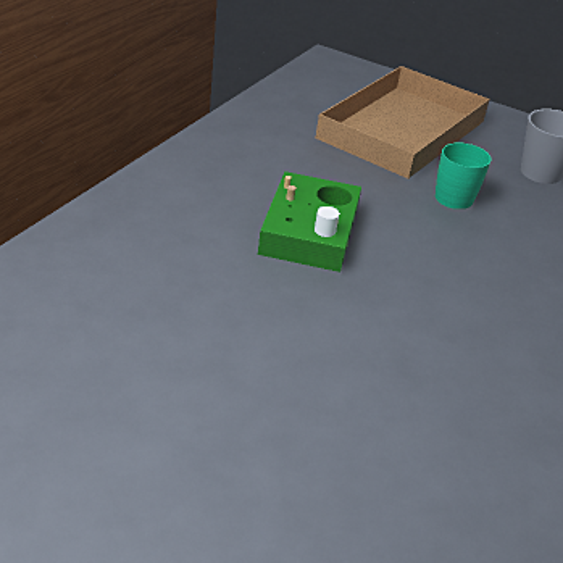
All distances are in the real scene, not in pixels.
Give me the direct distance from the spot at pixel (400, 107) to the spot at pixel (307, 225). 47 cm
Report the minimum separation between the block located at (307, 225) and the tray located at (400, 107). 13 cm
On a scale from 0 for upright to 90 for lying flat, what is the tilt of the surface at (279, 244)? 1°
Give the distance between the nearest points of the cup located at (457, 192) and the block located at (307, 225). 12 cm
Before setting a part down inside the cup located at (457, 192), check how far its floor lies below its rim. 6 cm
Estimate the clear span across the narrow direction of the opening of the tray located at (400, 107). 16 cm
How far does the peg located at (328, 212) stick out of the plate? 3 cm
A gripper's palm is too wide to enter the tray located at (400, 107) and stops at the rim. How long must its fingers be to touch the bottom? 4 cm
